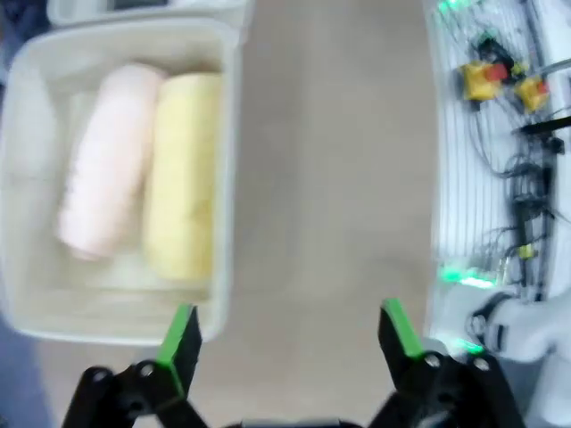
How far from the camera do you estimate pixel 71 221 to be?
28.5 cm

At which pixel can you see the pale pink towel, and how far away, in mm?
(110, 170), 295 mm

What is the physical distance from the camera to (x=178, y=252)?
0.31m

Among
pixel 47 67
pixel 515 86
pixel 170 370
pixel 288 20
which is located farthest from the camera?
pixel 515 86

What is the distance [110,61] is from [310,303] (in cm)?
38.4

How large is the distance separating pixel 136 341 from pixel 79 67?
292mm

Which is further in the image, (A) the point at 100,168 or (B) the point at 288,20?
(B) the point at 288,20

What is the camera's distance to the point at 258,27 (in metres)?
0.38

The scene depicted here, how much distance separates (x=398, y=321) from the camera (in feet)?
0.39

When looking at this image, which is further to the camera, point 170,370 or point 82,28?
point 82,28

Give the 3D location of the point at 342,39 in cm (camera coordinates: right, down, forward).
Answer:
(8.2, -25.5, 40.6)

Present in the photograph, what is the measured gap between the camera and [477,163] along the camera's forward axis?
644mm

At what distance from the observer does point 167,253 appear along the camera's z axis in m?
0.31

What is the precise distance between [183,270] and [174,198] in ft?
0.24

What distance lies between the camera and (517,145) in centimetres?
66.9

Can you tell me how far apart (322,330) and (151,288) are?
9.22 inches

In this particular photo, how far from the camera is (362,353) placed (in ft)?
1.46

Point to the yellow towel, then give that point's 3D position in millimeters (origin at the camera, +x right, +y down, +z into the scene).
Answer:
(183,174), at (-99, -44, 306)

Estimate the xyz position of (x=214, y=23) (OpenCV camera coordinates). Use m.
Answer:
(-0.061, -0.172, 0.245)
